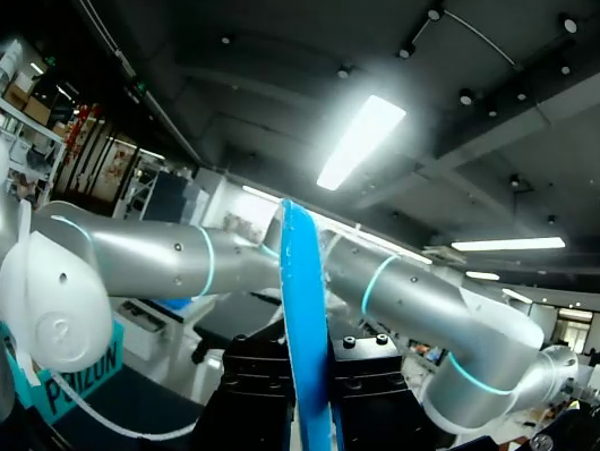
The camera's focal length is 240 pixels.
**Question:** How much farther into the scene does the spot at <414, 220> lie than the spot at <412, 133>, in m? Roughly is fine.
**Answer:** 1.9 m.

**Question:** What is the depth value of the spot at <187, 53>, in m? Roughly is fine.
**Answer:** 2.3 m.

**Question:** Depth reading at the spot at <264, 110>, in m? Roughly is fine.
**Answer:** 3.0 m.

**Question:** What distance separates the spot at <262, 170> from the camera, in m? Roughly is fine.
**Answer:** 4.8 m.

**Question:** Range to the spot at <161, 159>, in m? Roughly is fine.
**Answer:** 4.1 m.

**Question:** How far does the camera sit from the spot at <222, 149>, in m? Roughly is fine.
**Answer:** 4.7 m.

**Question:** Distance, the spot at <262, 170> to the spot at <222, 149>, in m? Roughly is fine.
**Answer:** 1.0 m.

